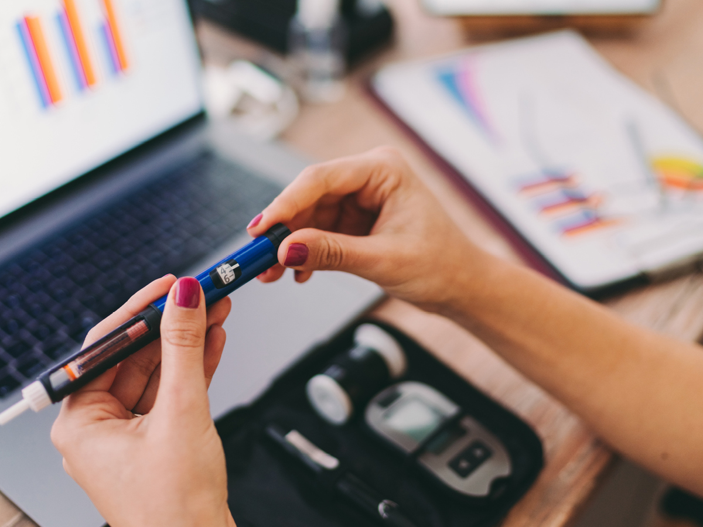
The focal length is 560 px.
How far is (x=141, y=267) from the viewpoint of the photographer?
1.97 ft

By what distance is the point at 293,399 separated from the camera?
0.50 meters

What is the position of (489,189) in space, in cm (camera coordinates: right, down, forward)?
(18, -9, 73)

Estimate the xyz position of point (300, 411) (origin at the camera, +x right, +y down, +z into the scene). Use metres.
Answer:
(-0.05, 0.13, 0.50)

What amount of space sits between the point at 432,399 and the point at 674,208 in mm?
437

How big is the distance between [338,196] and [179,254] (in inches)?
8.4

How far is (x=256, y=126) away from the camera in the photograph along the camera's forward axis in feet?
2.71

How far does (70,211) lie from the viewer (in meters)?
0.65

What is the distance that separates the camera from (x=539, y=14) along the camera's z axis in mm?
977

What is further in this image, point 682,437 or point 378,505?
point 682,437

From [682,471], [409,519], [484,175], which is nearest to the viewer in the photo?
[409,519]

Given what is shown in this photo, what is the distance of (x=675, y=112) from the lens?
0.88 metres

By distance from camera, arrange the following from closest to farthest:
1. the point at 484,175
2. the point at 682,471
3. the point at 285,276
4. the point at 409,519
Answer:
the point at 409,519, the point at 682,471, the point at 285,276, the point at 484,175

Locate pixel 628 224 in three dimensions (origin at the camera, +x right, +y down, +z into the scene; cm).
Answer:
(33, -5, 70)

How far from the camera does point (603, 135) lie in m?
0.81

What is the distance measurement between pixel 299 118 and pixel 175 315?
0.55 metres

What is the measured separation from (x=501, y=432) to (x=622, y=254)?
0.30 m

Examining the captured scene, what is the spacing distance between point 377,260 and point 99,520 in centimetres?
29

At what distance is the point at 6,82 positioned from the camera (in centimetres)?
54

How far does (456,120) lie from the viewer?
0.81 meters

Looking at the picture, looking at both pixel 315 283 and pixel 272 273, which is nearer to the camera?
pixel 272 273

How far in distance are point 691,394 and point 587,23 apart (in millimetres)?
751

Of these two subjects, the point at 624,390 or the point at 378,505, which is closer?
the point at 378,505
